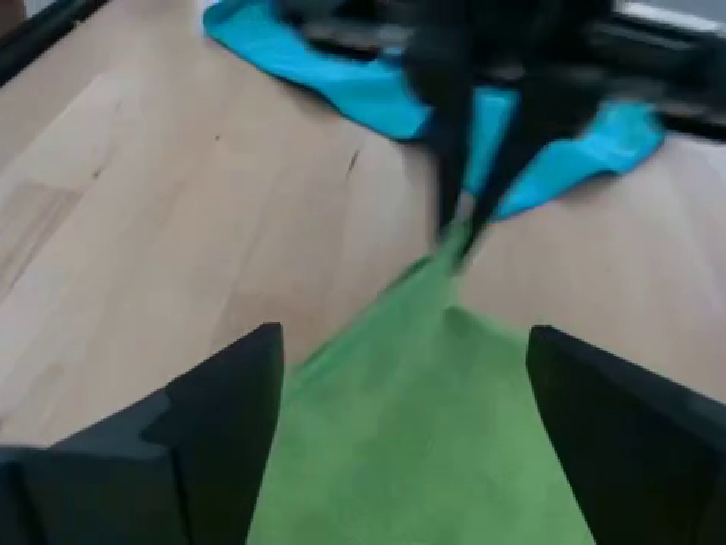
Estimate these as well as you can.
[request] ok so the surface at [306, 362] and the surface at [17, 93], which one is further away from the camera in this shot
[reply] The surface at [17, 93]
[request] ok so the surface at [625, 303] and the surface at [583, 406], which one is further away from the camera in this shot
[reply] The surface at [625, 303]
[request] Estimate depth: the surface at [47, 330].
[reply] 202 mm
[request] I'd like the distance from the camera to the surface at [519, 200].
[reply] 316 mm
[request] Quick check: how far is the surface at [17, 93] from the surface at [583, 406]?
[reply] 356 mm
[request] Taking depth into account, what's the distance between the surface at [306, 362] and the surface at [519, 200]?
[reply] 181 mm
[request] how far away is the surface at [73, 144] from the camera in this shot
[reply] 277 mm
